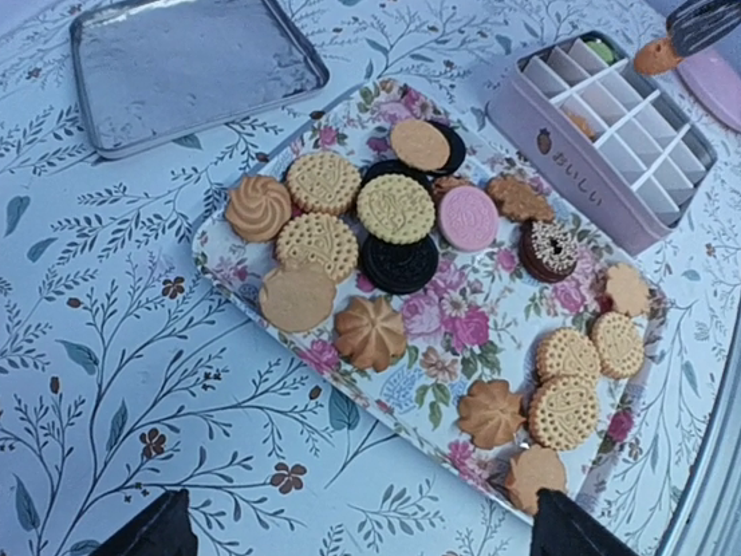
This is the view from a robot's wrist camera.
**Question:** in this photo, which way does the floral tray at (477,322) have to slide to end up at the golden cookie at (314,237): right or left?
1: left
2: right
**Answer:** 1

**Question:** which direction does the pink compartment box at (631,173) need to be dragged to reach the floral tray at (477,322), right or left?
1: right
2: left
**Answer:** 2

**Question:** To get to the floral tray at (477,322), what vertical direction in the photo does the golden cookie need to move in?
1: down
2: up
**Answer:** 1

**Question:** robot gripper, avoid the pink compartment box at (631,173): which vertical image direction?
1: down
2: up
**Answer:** 1

